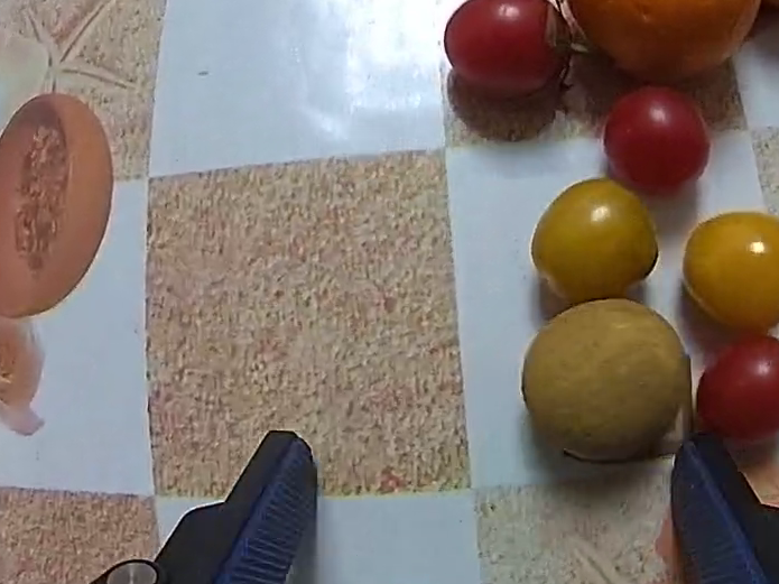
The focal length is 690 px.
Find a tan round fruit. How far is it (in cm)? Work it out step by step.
Position in the image: (604, 379)
Edge pixels: (521, 381), (691, 381)
Apparent span = 691 - 521 = 170 px
Physical span ≈ 2.8 cm
Depth = focal length * physical span / apparent span = 690 * 2.8 / 170 = 11.4 cm
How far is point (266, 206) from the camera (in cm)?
13.3
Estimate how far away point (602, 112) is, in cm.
13.8
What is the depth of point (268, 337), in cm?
12.8
